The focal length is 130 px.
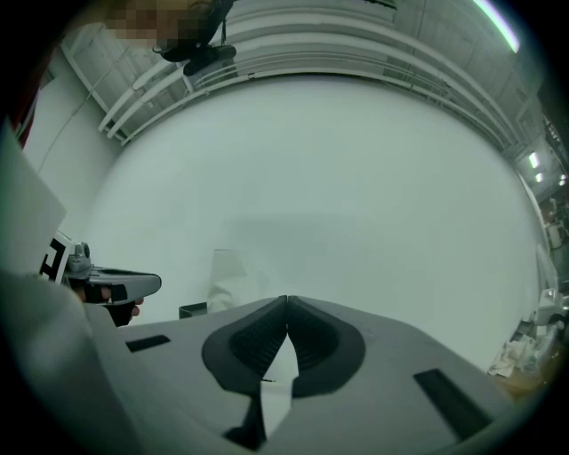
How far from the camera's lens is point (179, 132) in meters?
0.68

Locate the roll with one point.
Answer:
(230, 272)

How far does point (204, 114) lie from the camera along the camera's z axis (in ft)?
2.42
